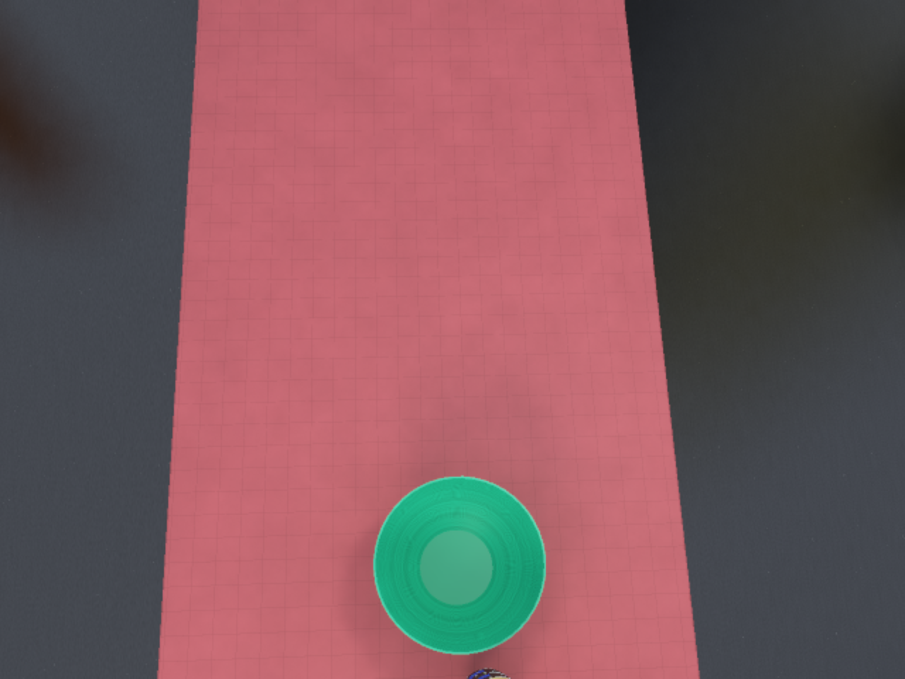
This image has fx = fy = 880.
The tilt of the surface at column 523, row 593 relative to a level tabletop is 63°.
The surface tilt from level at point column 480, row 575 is 0°.
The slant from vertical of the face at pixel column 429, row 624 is 35°.
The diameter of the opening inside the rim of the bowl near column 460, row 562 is 15.3 cm.
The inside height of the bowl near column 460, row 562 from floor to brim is 7.3 cm.
